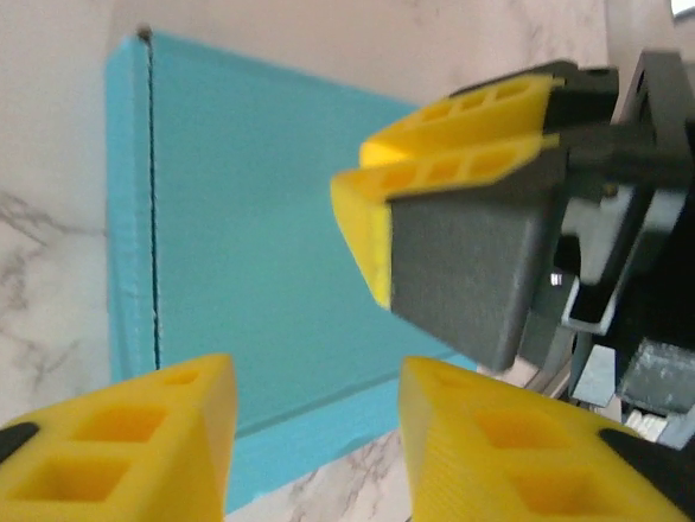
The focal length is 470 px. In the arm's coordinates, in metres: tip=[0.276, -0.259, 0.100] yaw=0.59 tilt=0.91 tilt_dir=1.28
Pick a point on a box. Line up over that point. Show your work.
Box: pixel (229, 258)
Where the gripper would land: (173, 333)
Error right in the image ≈ 0.019 m
Error up in the image ≈ 0.022 m
Image right, in the arm's axes = (cos(yaw), sin(yaw)) = (cos(0.59), sin(0.59)) = (0.831, 0.556)
Image up, in the arm's axes = (-sin(yaw), cos(yaw)) = (-0.556, 0.831)
Move = error right × image right + error up × image up = 0.019 × (0.831, 0.556) + 0.022 × (-0.556, 0.831) = (0.004, 0.029) m
Goal = tip + move = (0.276, -0.259) + (0.004, 0.029) = (0.280, -0.230) m
Length of the move = √(0.004² + 0.029²) = 0.029 m
Lined up already (within 0.02 m)? 0.029 ≥ 0.02, so no
